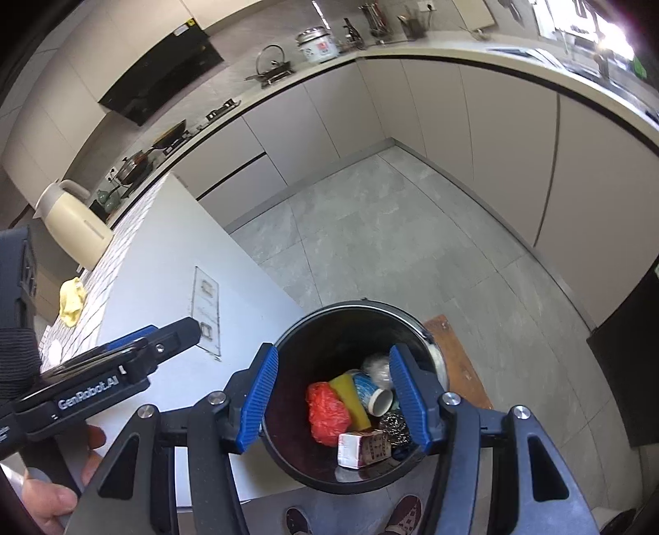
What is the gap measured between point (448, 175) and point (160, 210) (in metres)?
1.418

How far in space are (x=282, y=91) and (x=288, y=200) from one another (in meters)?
0.843

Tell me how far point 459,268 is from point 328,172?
4.103 feet

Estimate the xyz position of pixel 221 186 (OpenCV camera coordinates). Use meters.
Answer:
(-0.789, -0.697, 1.605)

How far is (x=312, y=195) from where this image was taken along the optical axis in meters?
1.759

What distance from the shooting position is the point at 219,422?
0.221 feet

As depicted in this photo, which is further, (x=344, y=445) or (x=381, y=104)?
(x=381, y=104)

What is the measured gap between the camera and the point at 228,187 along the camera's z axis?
64.36 inches

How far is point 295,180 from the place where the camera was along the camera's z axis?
1769 mm

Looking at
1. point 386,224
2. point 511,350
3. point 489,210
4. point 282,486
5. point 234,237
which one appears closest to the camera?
point 282,486

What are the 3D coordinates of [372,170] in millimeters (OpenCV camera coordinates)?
(292, -798, 1653)

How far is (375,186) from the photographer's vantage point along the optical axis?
5.061ft

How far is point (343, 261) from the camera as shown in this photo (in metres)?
1.305

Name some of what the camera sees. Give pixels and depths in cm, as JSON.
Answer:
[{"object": "brown board", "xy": [457, 362], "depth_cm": 45.1}, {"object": "bucket", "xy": [330, 321], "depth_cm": 34.5}, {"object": "blue-and-white paper cup", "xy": [373, 393], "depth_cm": 38.0}, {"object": "small white-and-brown carton", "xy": [361, 449], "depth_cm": 29.3}, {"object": "crumpled red plastic bag", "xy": [328, 414], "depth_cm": 34.1}]

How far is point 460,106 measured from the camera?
29.68 inches

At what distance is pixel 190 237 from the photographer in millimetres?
500

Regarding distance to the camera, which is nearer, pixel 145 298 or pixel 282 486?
pixel 145 298

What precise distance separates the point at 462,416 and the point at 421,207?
139.8cm
